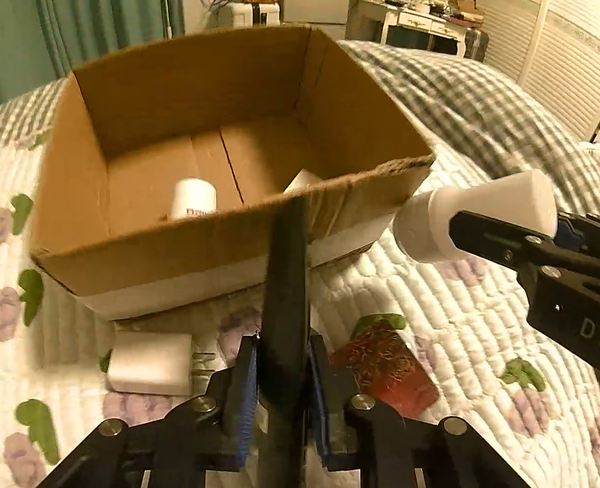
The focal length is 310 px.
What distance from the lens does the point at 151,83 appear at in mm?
216

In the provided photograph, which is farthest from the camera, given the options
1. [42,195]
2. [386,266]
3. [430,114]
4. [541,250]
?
[430,114]

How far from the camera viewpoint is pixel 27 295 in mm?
166

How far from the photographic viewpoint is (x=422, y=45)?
6.366ft

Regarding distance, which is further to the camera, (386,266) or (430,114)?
(430,114)

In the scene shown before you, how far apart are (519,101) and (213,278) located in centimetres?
40.5

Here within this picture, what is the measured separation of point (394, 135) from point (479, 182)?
15.1cm

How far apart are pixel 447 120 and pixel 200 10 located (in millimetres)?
1934

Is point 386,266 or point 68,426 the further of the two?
point 386,266

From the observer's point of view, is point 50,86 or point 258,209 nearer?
point 258,209

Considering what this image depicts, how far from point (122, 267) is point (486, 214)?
16.8cm

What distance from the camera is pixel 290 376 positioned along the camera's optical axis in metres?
0.096

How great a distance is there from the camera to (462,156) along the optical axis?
0.298 meters

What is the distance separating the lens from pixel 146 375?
0.496ft

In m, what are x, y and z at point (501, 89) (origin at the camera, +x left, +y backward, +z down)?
(-0.265, -0.299, -0.205)

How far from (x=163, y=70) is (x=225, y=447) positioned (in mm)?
266

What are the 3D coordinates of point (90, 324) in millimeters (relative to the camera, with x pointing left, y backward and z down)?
(149, -177, 55)

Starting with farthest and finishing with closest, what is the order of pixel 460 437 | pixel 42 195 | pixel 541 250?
pixel 42 195
pixel 541 250
pixel 460 437

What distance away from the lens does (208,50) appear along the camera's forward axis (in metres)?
0.214

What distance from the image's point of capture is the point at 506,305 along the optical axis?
0.213 m

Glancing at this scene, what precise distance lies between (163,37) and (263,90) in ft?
6.398

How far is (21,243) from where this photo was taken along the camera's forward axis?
7.32 inches

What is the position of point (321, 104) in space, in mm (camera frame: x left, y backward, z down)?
(-21, -263, -129)
